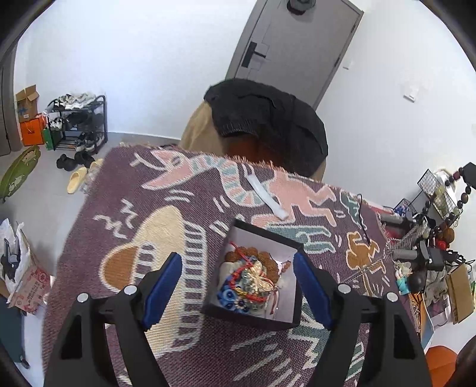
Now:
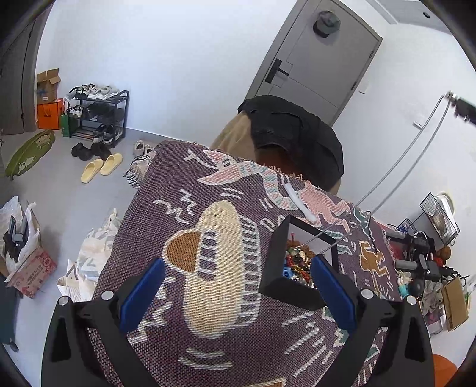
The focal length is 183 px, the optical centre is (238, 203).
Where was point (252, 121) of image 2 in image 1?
[213, 109]
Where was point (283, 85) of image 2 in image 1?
[261, 68]
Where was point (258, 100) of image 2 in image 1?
[222, 85]
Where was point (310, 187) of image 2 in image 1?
[281, 175]
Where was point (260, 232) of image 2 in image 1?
[208, 240]
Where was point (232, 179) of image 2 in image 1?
[182, 179]
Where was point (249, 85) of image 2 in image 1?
[225, 72]
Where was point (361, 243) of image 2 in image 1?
[348, 235]
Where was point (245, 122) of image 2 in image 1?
[206, 111]
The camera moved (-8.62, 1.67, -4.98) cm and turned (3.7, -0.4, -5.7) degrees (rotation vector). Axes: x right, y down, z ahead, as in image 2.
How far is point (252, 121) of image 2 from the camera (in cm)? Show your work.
Same point in image 1: (213, 109)
Lens distortion: too large to triangulate
Depth: about 52.3 cm
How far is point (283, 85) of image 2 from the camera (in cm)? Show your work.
Same point in image 1: (261, 68)
Lens distortion: too large to triangulate
Depth: about 128.9 cm
